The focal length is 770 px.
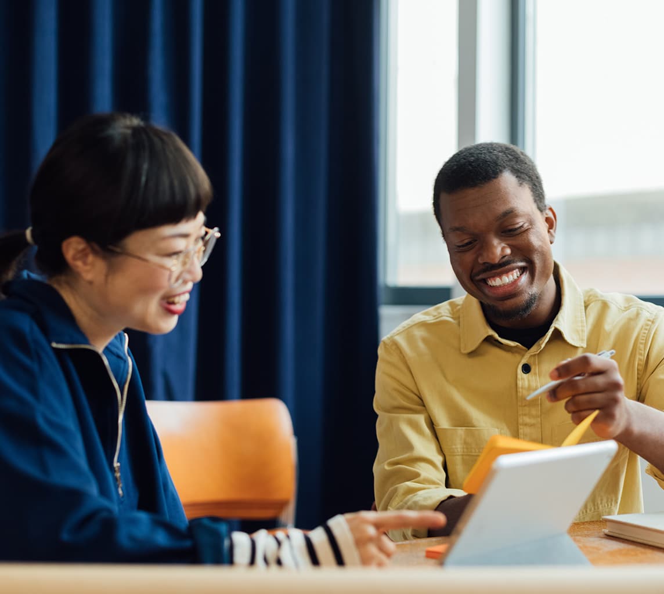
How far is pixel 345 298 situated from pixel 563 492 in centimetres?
195

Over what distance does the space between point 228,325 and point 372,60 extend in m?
1.08

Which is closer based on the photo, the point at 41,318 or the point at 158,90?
the point at 41,318

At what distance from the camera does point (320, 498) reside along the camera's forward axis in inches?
106

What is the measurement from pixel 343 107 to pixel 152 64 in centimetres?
80

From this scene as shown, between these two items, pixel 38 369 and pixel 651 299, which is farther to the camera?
pixel 651 299

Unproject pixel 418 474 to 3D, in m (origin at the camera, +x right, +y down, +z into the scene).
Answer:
(0.16, 0.33, 1.43)

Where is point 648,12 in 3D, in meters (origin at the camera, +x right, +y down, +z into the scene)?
(0.99, -0.89, 2.39)

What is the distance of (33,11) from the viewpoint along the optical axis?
2.00 meters

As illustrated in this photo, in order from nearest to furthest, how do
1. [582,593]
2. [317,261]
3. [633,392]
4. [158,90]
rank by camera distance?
1. [582,593]
2. [633,392]
3. [158,90]
4. [317,261]

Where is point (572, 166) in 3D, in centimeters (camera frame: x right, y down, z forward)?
(80, -43, 255)

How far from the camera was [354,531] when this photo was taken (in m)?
0.82

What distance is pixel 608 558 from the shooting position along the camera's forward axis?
1.00 metres

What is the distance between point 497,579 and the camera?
47 centimetres

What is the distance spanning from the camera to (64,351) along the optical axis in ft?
3.13

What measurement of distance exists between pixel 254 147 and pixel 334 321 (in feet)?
2.22

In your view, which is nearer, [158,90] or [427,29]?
[158,90]

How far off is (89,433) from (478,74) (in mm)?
2036

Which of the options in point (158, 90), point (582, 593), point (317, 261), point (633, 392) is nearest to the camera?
point (582, 593)

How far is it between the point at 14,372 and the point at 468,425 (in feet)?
3.11

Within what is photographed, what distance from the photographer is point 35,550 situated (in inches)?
29.5

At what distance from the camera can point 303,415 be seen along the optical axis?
2658mm

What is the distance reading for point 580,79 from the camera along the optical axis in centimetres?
253
